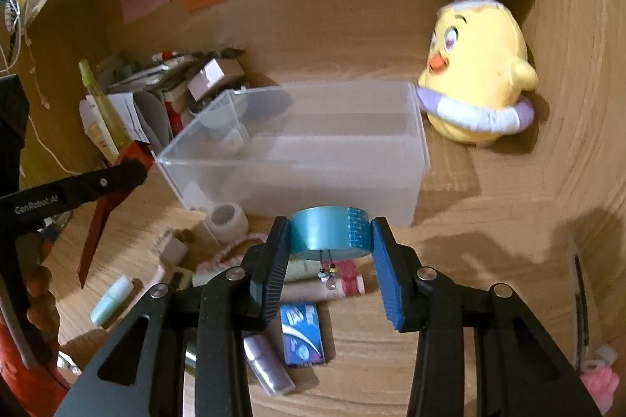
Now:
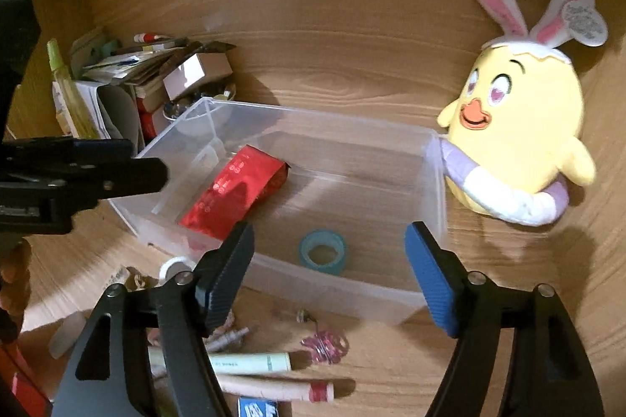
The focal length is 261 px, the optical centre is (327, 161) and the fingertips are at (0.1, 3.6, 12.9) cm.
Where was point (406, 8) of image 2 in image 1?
out of view
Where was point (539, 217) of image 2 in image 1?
[504, 122]
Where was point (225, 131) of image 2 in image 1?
[245, 119]
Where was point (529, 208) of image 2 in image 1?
[493, 117]
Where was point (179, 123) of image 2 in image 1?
[203, 117]
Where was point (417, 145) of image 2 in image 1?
[398, 97]
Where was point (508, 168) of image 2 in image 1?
[469, 92]
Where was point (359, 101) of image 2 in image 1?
[350, 80]
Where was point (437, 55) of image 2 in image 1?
[406, 31]
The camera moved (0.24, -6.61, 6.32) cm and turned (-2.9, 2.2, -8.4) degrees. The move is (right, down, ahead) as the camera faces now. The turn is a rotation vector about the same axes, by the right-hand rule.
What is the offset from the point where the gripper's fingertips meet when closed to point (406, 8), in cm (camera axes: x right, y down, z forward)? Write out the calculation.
Match in image 1: out of view, so can't triangulate
Depth by eye ~ 25.2 cm
Right of the camera ~ 9.0 cm
Down from the camera ~ -17.5 cm
From the fingertips = (right, down, depth) - fingertips = (9.0, -17.5, 25.2) - (0.1, 3.6, 12.9) = (8.9, -21.1, 12.3) cm
Between the fingers? no
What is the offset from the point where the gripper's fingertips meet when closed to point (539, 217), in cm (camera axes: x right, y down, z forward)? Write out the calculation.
Match in image 1: (504, 122)
Lens distortion: too large to triangulate
Depth by eye ~ 15.0 cm
Right of the camera ~ 16.6 cm
Down from the camera ~ 4.4 cm
From the fingertips = (right, down, depth) - fingertips = (16.6, 4.4, 15.0) - (0.1, 3.6, 12.9) = (16.5, 0.8, 2.1) cm
Between the fingers? no
